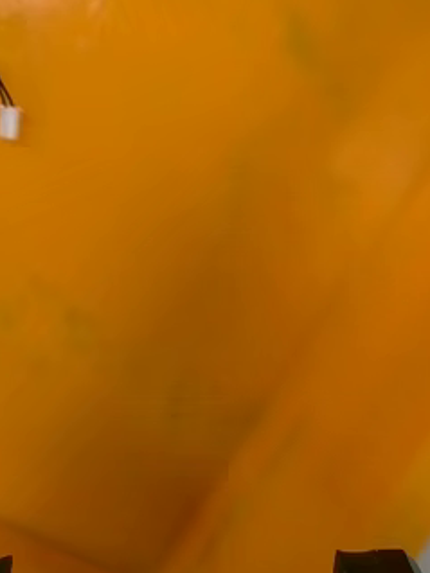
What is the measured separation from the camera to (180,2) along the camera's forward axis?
0.184m

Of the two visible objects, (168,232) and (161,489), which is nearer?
(168,232)

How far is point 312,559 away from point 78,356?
85mm

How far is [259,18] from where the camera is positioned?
190 millimetres

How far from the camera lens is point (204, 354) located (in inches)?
8.50

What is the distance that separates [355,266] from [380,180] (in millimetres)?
27

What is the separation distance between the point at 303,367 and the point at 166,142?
0.268 ft

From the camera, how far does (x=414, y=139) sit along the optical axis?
0.683ft

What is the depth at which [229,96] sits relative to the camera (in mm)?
194

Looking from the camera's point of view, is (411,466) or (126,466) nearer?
(411,466)

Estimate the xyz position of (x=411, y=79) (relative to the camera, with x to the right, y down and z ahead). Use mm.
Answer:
(56, -60, 203)

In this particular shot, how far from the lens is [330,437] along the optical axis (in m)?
0.198

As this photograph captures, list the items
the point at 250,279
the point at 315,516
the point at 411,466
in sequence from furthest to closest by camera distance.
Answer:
the point at 250,279 → the point at 315,516 → the point at 411,466

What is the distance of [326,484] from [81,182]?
0.104m

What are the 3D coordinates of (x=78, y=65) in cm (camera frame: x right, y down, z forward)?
(-3.6, -5.9, 18.4)

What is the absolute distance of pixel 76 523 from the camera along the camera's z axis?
224 millimetres

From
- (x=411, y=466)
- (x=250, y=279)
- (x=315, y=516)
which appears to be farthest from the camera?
(x=250, y=279)

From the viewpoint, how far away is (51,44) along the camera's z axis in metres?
0.181

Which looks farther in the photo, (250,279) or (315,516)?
(250,279)

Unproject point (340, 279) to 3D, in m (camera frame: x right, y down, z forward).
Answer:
(0.038, -0.002, 0.217)

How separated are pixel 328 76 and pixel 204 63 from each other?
1.41 inches

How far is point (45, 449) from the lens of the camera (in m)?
0.215
